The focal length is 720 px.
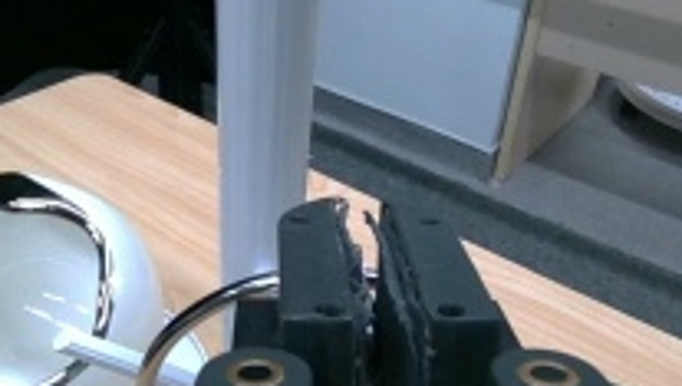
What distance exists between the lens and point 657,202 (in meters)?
1.680

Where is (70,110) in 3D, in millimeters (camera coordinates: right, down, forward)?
(-241, -73, 626)

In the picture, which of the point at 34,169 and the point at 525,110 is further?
the point at 525,110

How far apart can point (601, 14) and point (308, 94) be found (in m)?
1.420

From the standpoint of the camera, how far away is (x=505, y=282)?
1.547ft

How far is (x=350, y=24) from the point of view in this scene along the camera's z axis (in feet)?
5.694

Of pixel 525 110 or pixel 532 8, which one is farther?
pixel 525 110

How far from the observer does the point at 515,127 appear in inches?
64.29

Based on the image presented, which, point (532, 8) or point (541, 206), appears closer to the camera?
point (532, 8)

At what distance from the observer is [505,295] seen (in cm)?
46.1

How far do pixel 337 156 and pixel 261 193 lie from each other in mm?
1597

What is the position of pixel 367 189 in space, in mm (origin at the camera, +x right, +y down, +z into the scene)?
(58, -6, 1643)

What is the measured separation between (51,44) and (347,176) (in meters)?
0.703

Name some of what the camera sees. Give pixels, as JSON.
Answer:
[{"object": "key ring", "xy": [182, 328]}]

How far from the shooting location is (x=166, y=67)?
5.492ft

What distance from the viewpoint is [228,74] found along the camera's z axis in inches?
5.58

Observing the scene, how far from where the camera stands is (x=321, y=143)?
179.0 centimetres

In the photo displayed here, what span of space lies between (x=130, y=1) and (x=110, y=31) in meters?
0.077
